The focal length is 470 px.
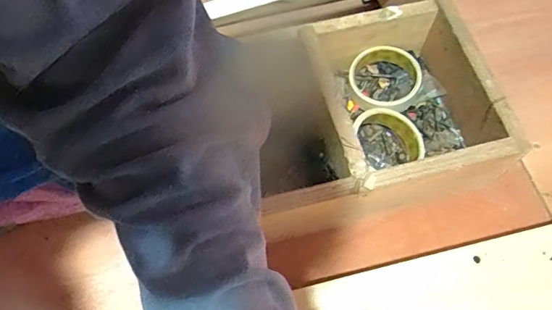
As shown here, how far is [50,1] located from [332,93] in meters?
0.327

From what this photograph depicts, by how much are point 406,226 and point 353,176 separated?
0.148 meters

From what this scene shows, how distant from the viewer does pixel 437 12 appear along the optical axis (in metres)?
0.569

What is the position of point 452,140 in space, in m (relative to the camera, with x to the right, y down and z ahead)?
(0.212, -0.018, 0.564)

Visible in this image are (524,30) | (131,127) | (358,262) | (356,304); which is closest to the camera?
(131,127)

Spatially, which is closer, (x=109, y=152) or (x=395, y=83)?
(x=109, y=152)

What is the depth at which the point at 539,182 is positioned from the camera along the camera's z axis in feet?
1.897

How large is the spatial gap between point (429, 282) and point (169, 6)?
401mm

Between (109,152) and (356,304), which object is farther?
(356,304)

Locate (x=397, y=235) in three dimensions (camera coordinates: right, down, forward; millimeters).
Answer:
(145, 97, 561)

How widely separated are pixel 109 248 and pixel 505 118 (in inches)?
17.86

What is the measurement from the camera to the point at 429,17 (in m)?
0.561

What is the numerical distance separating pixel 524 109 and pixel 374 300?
0.331 meters

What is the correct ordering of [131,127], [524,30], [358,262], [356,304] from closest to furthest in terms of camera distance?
1. [131,127]
2. [356,304]
3. [358,262]
4. [524,30]

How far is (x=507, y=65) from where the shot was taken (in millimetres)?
634

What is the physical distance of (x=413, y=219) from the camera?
22.20 inches

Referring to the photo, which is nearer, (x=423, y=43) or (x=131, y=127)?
(x=131, y=127)

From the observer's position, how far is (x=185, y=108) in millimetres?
227

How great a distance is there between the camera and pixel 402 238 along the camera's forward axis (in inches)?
22.13

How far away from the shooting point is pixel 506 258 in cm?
49.9

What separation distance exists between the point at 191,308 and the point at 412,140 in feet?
1.323

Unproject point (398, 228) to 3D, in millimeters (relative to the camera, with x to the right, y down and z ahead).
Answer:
(147, 88, 562)

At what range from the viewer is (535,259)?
50.1cm
